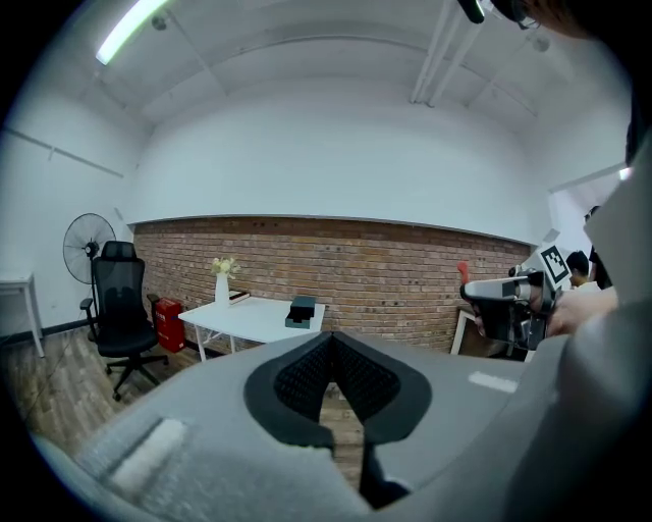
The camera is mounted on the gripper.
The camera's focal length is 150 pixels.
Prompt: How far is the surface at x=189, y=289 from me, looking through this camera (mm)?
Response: About 1275 millimeters

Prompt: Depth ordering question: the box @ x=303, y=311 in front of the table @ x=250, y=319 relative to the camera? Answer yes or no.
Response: No

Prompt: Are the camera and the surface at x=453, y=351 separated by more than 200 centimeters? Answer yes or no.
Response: No

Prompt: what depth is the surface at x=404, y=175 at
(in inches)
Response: About 41.3 inches

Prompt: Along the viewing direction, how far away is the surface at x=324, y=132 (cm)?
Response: About 107.9 centimeters

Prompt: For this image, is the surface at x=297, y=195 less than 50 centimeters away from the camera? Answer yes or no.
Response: No

